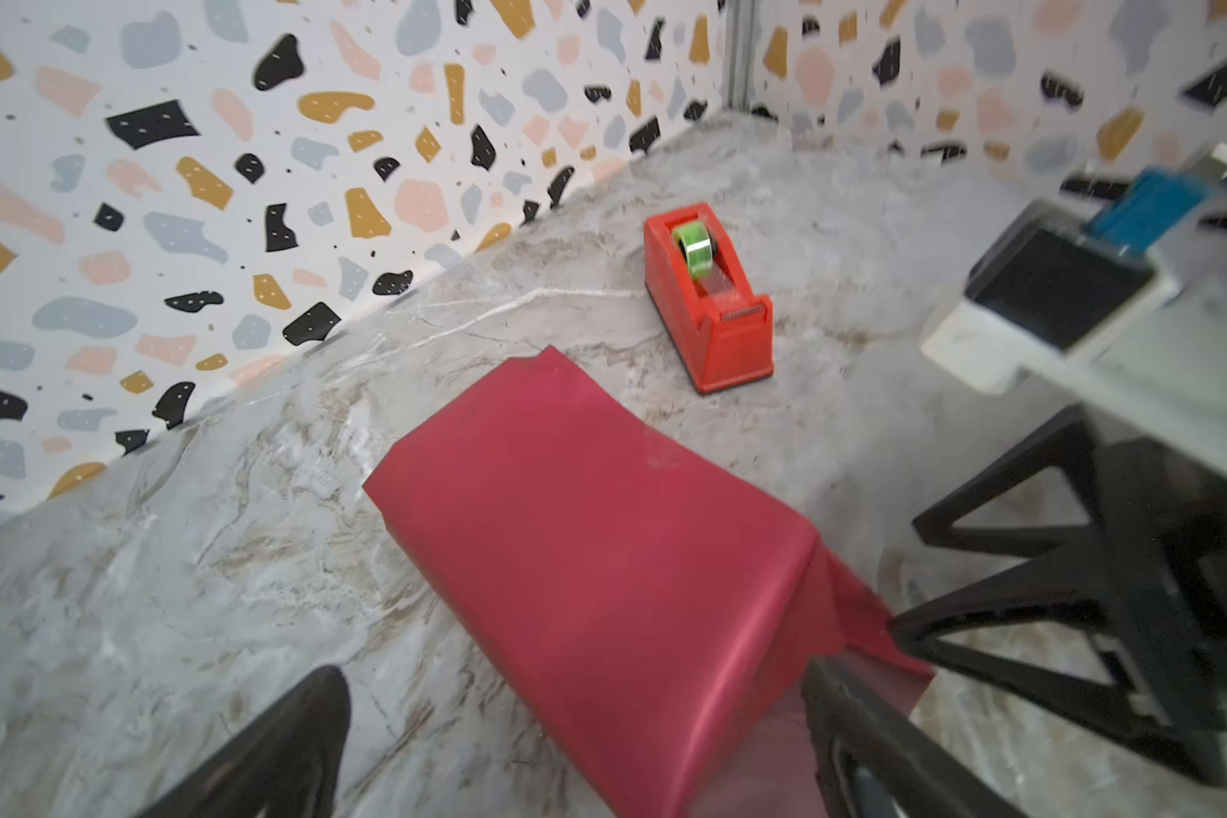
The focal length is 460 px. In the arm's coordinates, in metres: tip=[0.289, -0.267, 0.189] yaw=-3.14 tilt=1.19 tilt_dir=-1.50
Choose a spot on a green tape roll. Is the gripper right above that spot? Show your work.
Green tape roll: pixel (692, 236)
Where the gripper would land: (616, 767)
Offset right in the image ≈ 0.082 m
Offset up in the image ≈ 0.318 m
Image right, in the arm's axes = (cos(yaw), sin(yaw)) = (cos(-3.14), sin(-3.14)) = (-1.000, -0.002)
Image up, in the arm's axes = (-sin(yaw), cos(yaw)) = (0.002, -1.000)
Move = offset right × image right + offset up × image up = 0.082 × (-1.000, -0.002) + 0.318 × (0.002, -1.000) = (-0.081, -0.318) m
Target = tip + move = (0.289, -0.267) + (-0.081, -0.318) = (0.208, -0.585) m
Distance to move = √((-0.081)² + (-0.318)²) = 0.328 m
Lined up (within 0.02 m)? 0.328 ≥ 0.02, so no
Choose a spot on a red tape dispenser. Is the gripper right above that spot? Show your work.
Red tape dispenser: pixel (715, 313)
Where the gripper would land: (616, 767)
Offset right in the image ≈ 0.084 m
Offset up in the image ≈ 0.242 m
Image right, in the arm's axes = (cos(yaw), sin(yaw)) = (cos(-3.14), sin(-3.14)) = (-1.000, -0.002)
Image up, in the arm's axes = (-sin(yaw), cos(yaw)) = (0.002, -1.000)
Move = offset right × image right + offset up × image up = 0.084 × (-1.000, -0.002) + 0.242 × (0.002, -1.000) = (-0.084, -0.242) m
Target = tip + move = (0.289, -0.267) + (-0.084, -0.242) = (0.205, -0.509) m
Distance to move = √((-0.084)² + (-0.242)²) = 0.256 m
Lined up (within 0.02 m)? 0.256 ≥ 0.02, so no
